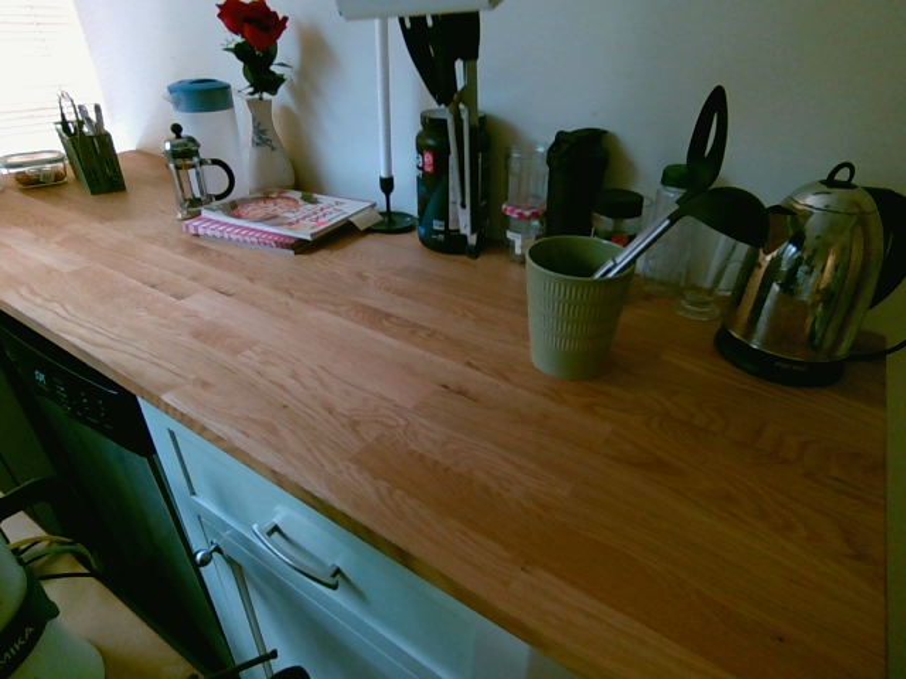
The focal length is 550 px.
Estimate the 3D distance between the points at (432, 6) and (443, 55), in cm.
5.4
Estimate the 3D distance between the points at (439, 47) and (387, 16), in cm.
6.4
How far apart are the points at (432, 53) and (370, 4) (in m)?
0.080
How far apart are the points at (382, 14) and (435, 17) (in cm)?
6.1
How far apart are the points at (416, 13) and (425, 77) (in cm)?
6.8
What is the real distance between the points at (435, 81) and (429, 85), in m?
0.010
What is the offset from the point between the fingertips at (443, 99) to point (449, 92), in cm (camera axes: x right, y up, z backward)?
0.7, 0.4, 1.0
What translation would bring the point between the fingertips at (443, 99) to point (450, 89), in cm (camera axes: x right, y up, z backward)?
0.8, 0.7, 1.0
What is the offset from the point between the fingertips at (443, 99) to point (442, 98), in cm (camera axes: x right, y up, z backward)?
-0.1, -0.4, 1.4
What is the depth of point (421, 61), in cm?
60.8
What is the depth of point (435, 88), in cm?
62.5
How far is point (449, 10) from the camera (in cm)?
54.4
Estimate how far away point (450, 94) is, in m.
0.635
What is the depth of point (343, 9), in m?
0.602
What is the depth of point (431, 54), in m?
0.595
